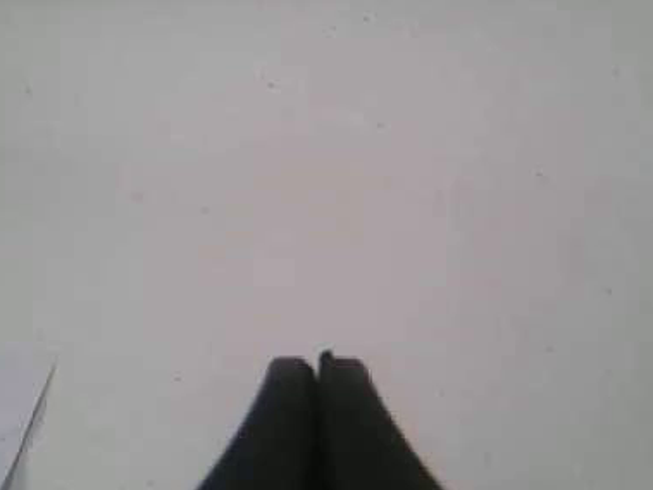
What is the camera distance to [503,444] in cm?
26.5

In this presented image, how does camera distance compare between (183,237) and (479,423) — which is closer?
(479,423)

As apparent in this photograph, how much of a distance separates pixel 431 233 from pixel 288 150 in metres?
0.073

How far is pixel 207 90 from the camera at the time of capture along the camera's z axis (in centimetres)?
38.4

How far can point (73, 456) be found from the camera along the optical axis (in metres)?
0.259

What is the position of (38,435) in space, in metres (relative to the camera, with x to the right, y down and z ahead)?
(-0.088, 0.058, 0.263)

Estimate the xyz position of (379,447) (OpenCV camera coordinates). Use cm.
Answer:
(0.6, 2.1, 9.2)

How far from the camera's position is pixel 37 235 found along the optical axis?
1.047 ft

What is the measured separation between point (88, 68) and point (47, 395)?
0.589 ft

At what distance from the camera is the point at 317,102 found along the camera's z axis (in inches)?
14.98

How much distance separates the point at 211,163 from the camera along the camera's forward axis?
0.350 meters

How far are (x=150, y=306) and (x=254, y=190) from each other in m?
0.068

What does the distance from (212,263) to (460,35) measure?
191 millimetres

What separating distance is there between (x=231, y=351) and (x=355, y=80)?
0.162 meters

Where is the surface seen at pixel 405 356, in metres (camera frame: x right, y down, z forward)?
(0.026, 0.037, 0.286)

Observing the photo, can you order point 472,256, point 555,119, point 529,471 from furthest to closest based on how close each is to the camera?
point 555,119 > point 472,256 > point 529,471

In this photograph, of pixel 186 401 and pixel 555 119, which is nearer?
pixel 186 401

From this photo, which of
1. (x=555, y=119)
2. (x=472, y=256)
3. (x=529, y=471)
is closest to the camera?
(x=529, y=471)

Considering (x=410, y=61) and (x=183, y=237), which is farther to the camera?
(x=410, y=61)

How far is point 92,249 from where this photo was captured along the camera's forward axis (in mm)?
315

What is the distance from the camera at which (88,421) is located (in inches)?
10.50

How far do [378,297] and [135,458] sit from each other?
0.099 meters

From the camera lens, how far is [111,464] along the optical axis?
0.257 m
